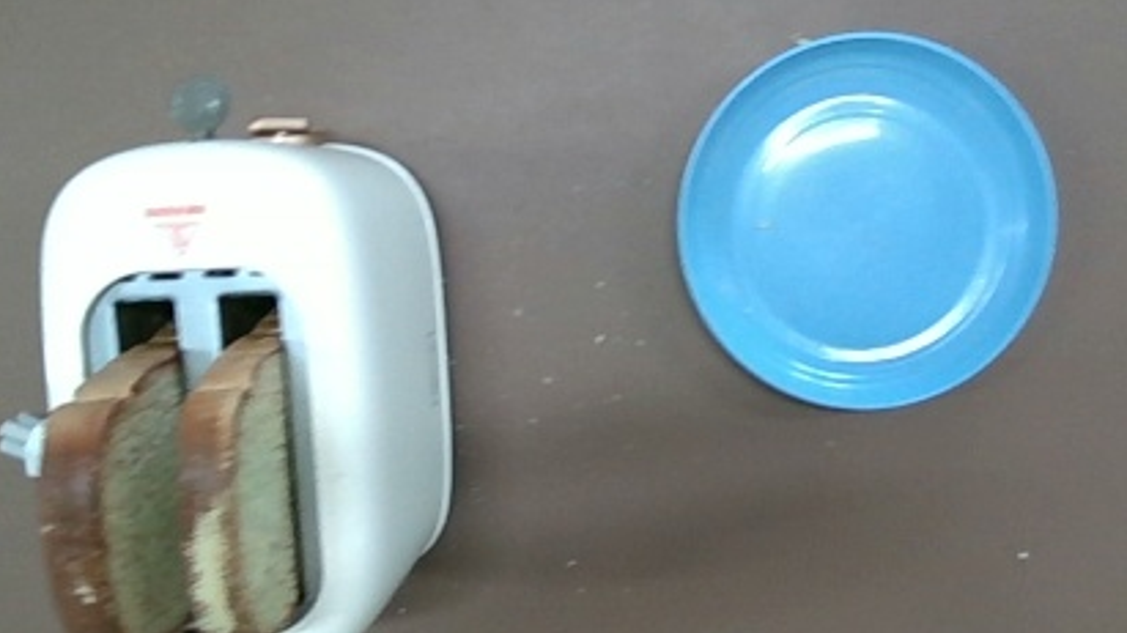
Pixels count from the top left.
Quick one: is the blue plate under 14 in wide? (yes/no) Yes
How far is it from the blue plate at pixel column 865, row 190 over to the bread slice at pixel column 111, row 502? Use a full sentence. From the blue plate at pixel column 865, row 190 to the bread slice at pixel column 111, row 502 it is 15.2 in.
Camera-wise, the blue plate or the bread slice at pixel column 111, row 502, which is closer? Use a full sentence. The blue plate and the bread slice at pixel column 111, row 502 differ in depth, and the closer of them is the bread slice.
